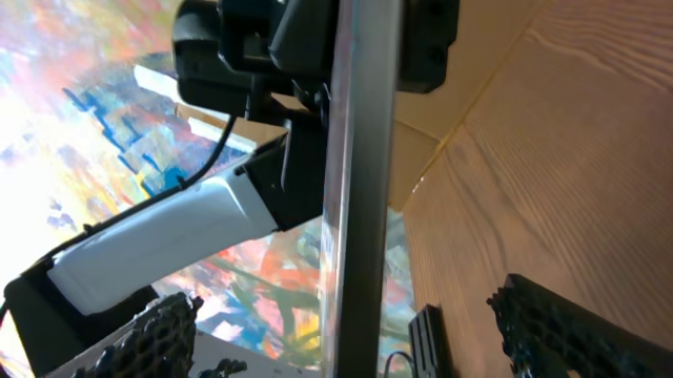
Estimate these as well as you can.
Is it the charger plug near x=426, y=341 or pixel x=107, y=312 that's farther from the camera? The charger plug near x=426, y=341.
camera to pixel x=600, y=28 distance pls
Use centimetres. Roughly 44.1 centimetres.
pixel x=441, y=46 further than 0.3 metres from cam No.
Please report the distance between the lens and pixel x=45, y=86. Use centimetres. Roughly 83.7 centimetres.
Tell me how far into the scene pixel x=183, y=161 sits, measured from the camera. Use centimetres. Roughly 90.4 centimetres.
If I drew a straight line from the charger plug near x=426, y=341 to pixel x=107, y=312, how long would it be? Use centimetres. Roughly 41.1 centimetres.
